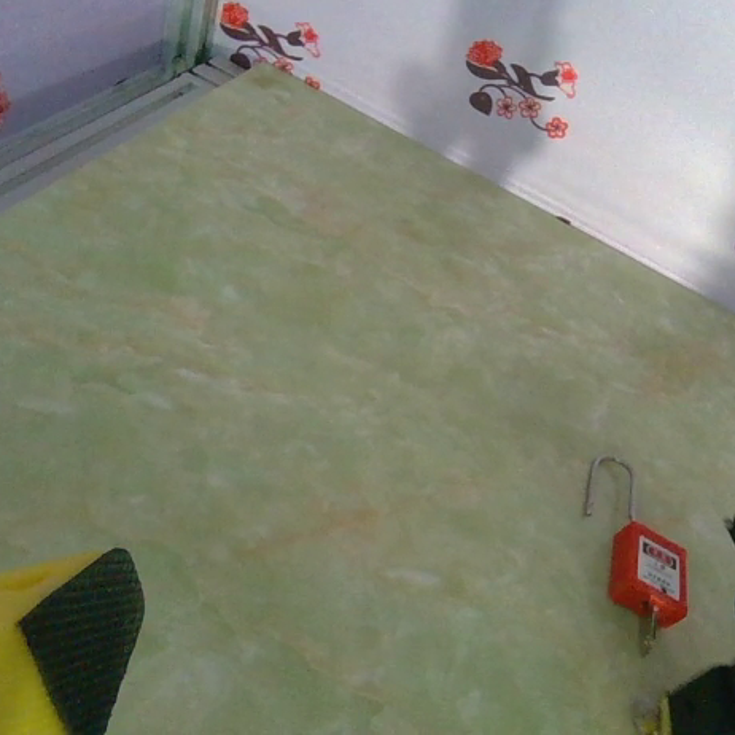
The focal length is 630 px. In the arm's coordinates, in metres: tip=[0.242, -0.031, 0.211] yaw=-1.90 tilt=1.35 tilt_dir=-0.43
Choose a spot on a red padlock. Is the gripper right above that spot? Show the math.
Red padlock: pixel (648, 584)
Going straight down, the gripper lands: below the image
Error right in the image ≈ 0.202 m
Error up in the image ≈ 0.115 m
Image right, in the arm's axes = (cos(yaw), sin(yaw)) = (cos(-1.90), sin(-1.90)) = (-0.323, -0.946)
Image up, in the arm's axes = (-sin(yaw), cos(yaw)) = (0.946, -0.323)
Move = error right * image right + error up * image up = 0.202 * (-0.323, -0.946) + 0.115 * (0.946, -0.323) = (0.044, -0.228) m
Target = tip + move = (0.242, -0.031) + (0.044, -0.228) = (0.286, -0.259) m
Distance to move = sqrt(0.044^2 + (-0.228)^2) = 0.232 m
Lined up (within 0.02 m)? 0.232 >= 0.02, so no
